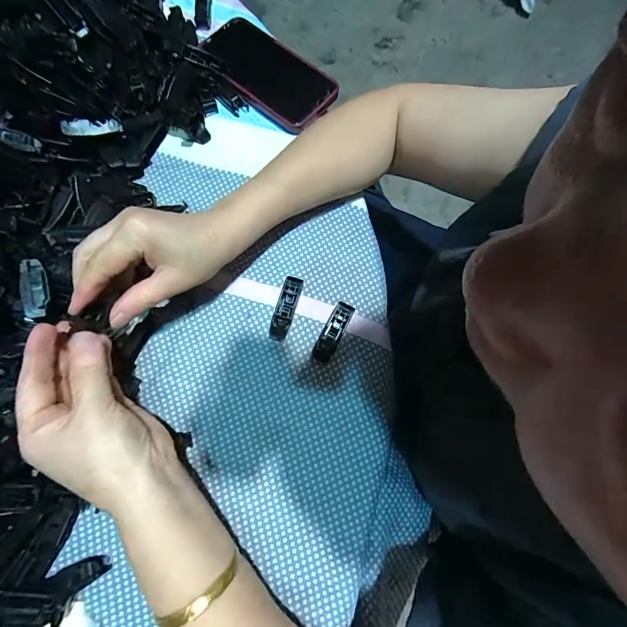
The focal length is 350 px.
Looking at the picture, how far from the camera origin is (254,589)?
25.3 cm

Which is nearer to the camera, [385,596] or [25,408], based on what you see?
[25,408]

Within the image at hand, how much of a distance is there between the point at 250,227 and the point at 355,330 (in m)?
0.131

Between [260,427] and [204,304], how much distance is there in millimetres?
121

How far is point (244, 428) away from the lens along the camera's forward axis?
307mm

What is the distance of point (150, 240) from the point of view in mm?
234

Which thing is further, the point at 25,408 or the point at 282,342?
the point at 282,342

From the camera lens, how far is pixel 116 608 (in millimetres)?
284

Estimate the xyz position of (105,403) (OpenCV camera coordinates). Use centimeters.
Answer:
(-12.6, 5.4, 21.7)

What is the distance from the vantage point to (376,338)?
322 mm

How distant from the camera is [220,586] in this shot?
0.222 metres

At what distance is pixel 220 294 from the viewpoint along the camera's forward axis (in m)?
0.327

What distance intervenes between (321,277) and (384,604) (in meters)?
0.297

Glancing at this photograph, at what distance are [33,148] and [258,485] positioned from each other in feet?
1.149

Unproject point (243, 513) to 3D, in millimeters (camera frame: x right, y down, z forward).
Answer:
(-56, 158, 292)

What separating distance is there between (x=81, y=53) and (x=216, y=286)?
9.29 inches

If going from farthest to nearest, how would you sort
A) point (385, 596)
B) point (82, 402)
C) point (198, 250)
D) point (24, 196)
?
point (385, 596) → point (24, 196) → point (198, 250) → point (82, 402)

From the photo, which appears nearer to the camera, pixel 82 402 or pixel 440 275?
pixel 82 402

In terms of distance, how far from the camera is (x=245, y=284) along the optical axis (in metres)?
0.330

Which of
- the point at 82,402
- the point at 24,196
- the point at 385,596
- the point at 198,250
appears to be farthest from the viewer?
the point at 385,596

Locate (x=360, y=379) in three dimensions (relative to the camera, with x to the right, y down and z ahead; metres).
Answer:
(0.042, 0.057, 0.315)

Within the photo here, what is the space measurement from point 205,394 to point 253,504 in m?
0.096

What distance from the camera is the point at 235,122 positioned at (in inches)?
14.37
